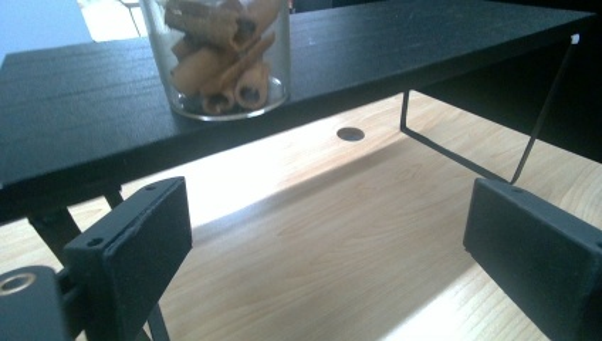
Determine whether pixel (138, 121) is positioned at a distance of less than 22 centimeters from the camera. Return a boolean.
true

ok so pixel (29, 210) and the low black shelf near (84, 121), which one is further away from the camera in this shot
The low black shelf near (84, 121), it's more distant.

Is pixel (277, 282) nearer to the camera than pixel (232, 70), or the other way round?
Closer: pixel (232, 70)

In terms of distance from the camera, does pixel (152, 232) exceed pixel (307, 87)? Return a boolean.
false

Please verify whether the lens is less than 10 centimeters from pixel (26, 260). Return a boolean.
false

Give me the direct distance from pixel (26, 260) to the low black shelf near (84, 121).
31.3 centimeters

